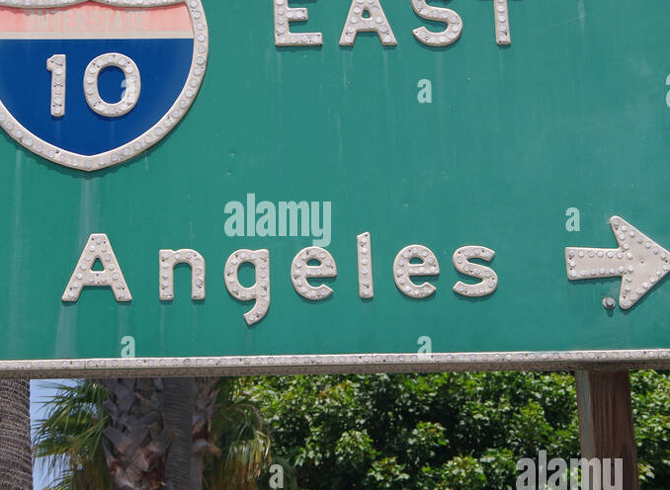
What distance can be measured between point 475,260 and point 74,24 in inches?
80.6

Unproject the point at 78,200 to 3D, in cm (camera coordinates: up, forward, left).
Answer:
(19, 583, 109)

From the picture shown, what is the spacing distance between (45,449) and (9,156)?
56.2ft

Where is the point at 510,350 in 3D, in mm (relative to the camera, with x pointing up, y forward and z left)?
(-434, 5712, -721)

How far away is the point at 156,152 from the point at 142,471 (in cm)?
1223

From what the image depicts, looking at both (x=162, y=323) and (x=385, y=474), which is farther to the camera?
(x=385, y=474)

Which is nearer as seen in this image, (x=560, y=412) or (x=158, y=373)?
(x=158, y=373)

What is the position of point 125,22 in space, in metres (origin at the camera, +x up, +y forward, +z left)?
(0.99, 6.10, 0.93)

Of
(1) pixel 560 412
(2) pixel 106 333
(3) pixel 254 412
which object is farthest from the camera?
(1) pixel 560 412

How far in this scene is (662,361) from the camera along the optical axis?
19.1 feet

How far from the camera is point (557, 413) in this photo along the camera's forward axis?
89.2ft

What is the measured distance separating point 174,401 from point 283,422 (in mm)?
9385

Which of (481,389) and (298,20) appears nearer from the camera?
(298,20)

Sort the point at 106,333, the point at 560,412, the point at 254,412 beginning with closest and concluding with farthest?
the point at 106,333, the point at 254,412, the point at 560,412

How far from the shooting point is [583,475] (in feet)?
19.0

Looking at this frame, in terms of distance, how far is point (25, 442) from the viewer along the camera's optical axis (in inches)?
461

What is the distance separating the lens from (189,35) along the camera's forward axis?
6.11 m

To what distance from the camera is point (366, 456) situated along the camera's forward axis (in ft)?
86.3

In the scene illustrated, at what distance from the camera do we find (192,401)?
18.9m

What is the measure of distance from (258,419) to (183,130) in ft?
57.0

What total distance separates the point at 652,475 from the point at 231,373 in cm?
2123

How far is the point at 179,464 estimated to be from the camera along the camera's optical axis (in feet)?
63.3

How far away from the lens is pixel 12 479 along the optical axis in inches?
443
